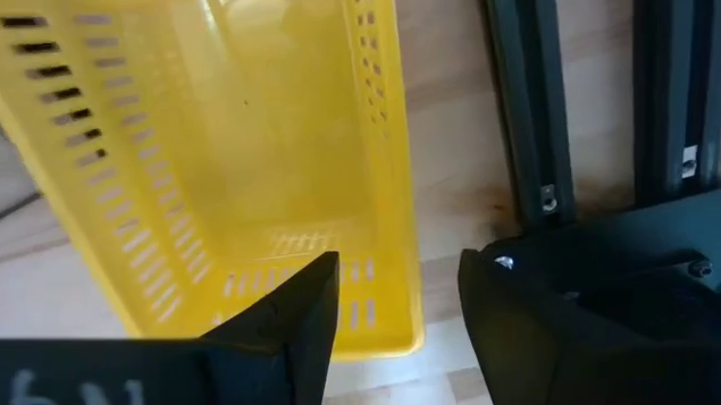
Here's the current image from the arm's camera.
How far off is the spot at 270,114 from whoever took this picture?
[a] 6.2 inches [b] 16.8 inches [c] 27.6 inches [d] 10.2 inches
a

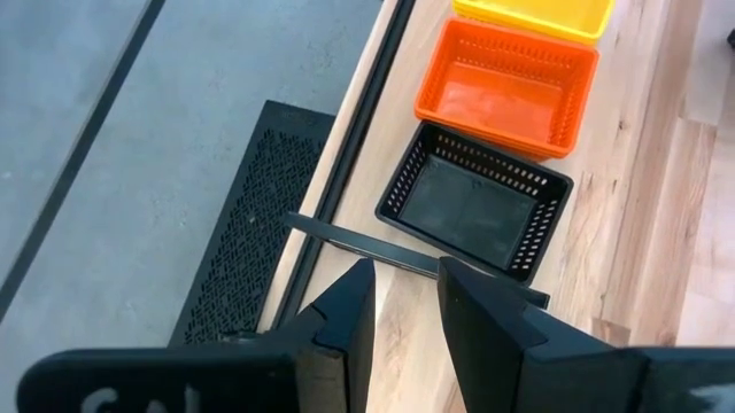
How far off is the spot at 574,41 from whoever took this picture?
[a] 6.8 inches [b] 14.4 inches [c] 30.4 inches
b

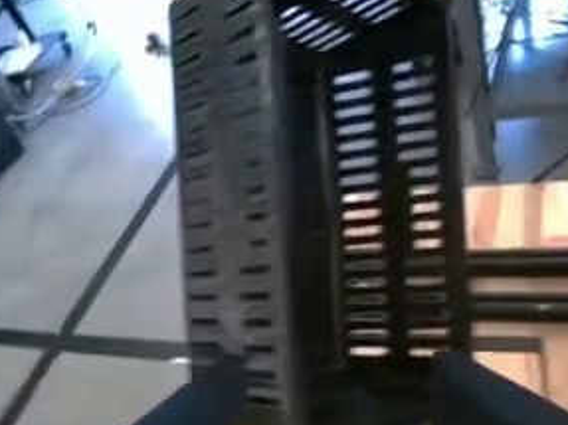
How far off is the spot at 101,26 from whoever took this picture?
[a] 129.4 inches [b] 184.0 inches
b

